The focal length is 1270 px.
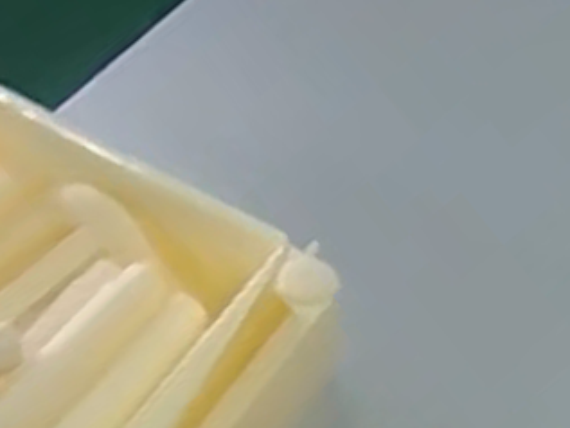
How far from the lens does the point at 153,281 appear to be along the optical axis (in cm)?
71.8

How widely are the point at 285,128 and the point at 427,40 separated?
136mm

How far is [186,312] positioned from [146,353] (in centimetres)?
4.1

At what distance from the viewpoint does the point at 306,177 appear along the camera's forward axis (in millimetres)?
1065

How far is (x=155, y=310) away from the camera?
0.711 meters

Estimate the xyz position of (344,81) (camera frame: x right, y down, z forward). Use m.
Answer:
(0.049, -0.109, 1.058)

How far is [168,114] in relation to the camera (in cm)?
105.9

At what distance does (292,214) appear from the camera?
1.066m

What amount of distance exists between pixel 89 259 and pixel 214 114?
1.156 ft

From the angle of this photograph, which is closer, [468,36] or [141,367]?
[141,367]

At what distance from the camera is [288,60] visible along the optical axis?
1.061 meters

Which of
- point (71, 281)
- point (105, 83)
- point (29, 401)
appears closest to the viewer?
point (29, 401)

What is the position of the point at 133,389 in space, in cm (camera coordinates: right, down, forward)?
(-7.9, 9.2, 65.7)

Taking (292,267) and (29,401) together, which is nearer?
(29,401)

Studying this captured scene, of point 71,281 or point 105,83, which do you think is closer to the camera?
point 71,281

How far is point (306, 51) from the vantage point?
3.470 feet

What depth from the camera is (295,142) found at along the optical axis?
1.065m

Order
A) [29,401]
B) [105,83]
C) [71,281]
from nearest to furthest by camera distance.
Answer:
[29,401] → [71,281] → [105,83]

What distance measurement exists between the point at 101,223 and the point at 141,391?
12.6cm

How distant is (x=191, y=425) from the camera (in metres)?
0.666

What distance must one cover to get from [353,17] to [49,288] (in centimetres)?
43.4

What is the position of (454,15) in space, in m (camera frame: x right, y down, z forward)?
(0.136, -0.160, 1.039)

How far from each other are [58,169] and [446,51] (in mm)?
384
